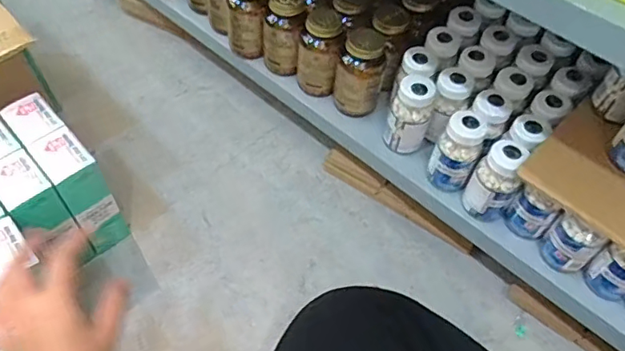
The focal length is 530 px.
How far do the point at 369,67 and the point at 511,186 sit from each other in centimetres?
22.3

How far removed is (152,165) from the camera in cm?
79.7

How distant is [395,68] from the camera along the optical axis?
0.68 m

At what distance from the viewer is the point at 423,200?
0.65m

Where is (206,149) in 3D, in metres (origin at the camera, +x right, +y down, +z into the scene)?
(-0.169, -0.042, 0.833)

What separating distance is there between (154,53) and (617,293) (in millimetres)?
785

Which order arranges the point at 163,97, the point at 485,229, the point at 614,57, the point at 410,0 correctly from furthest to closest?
the point at 163,97
the point at 410,0
the point at 485,229
the point at 614,57

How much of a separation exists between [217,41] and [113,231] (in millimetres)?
314

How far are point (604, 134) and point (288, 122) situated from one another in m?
0.45

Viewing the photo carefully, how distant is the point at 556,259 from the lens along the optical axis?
1.926 feet

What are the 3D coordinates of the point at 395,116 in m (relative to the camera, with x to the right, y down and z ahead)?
(0.100, -0.072, 0.637)

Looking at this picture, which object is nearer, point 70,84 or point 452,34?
point 452,34

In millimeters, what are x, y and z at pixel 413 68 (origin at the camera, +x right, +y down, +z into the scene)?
(122, -130, 638)

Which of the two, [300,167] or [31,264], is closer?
[31,264]

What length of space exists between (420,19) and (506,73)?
0.15 m

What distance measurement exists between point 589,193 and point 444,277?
9.65 inches

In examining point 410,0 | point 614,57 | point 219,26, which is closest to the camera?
point 614,57

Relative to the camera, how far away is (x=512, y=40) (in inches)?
25.53

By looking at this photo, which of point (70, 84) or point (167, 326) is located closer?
point (167, 326)

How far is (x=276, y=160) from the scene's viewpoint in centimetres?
81.6

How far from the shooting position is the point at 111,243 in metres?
0.71

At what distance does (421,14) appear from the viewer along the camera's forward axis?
2.313 feet

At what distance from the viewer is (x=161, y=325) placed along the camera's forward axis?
0.66 meters
